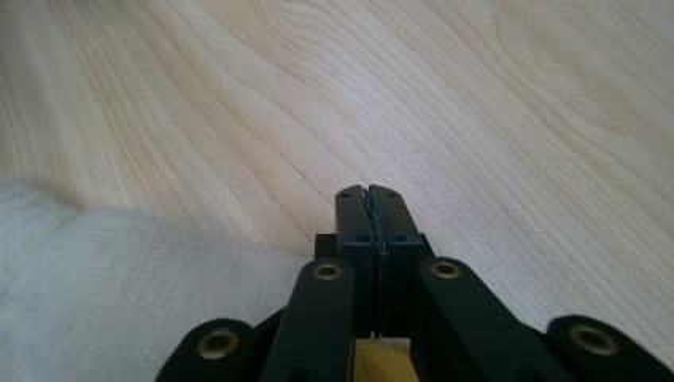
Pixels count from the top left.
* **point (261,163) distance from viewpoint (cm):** 13.6
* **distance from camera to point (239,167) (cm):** 13.6
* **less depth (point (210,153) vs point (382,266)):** point (382,266)
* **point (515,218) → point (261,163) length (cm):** 9.9
